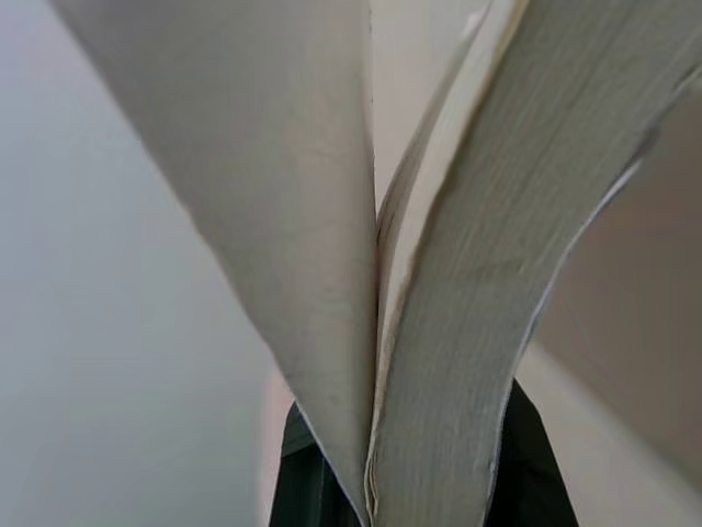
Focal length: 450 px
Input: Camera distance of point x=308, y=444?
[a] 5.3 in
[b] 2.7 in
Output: b
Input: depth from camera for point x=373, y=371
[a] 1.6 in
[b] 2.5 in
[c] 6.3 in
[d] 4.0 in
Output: b
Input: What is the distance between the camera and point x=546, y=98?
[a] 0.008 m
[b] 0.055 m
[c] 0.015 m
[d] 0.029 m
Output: b
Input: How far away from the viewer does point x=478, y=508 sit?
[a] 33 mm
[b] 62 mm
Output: b
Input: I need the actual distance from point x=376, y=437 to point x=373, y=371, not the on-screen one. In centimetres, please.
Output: 0.9 cm.
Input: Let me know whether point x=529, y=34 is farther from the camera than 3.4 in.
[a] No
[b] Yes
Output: a
